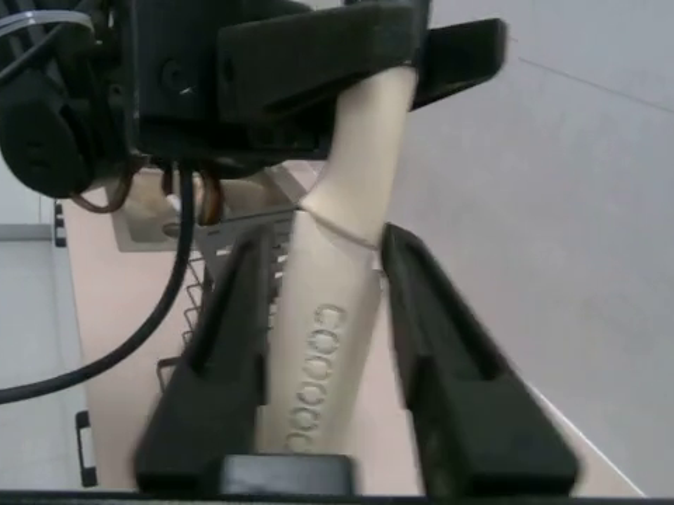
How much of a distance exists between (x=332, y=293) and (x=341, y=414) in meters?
0.033

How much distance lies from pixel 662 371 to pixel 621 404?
66mm

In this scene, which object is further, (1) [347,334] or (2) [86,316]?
(2) [86,316]

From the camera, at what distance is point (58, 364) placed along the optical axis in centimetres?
142.3

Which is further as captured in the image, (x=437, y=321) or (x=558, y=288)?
(x=558, y=288)

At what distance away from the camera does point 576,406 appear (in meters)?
0.648

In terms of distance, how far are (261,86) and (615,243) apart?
1.986ft

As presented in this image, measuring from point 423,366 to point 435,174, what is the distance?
0.800 m

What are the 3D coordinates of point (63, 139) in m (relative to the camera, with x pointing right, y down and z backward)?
(-0.147, -0.061, -0.235)

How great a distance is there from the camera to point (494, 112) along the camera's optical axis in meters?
0.751

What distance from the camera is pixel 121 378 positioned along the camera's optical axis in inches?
19.30

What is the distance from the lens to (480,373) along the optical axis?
8.2 cm

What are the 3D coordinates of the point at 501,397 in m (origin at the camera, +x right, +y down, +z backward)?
(0.026, 0.023, -0.076)

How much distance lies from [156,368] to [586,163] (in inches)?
23.69

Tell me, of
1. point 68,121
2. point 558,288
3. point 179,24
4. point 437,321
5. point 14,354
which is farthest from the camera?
point 14,354

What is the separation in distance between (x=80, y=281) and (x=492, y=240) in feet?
2.024

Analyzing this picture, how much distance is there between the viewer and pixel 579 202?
2.111 ft

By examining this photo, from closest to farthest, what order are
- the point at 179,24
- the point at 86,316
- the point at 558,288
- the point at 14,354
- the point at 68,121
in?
the point at 179,24 → the point at 68,121 → the point at 86,316 → the point at 558,288 → the point at 14,354

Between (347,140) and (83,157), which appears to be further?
(83,157)

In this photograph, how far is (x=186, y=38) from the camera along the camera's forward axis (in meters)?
0.143

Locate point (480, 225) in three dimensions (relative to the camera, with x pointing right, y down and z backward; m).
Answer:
(0.231, -0.044, -0.775)

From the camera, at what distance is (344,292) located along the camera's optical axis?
0.107 m

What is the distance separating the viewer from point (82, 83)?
0.237 metres
